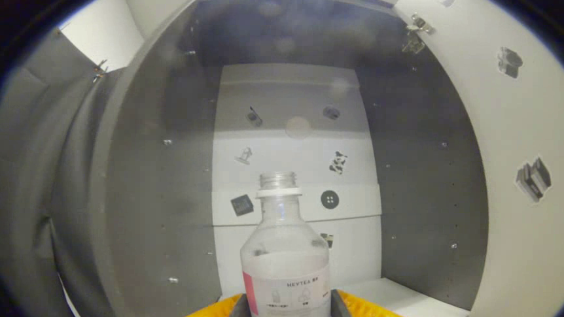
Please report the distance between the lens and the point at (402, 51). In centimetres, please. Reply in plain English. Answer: The estimated depth of the point at (402, 51) from the camera is 31.5 cm.
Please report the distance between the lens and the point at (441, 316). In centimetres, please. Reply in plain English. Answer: The estimated depth of the point at (441, 316) from the camera is 14.1 cm.
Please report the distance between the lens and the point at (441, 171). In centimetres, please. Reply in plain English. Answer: The estimated depth of the point at (441, 171) from the camera is 25.0 cm.
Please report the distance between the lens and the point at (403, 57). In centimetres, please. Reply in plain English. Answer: The estimated depth of the point at (403, 57) from the camera is 31.9 cm.
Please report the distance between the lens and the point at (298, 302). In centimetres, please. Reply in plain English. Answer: The estimated depth of the point at (298, 302) from the camera is 9.2 cm.
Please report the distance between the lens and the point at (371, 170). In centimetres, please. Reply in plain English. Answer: The estimated depth of the point at (371, 170) from the camera is 45.2 cm.
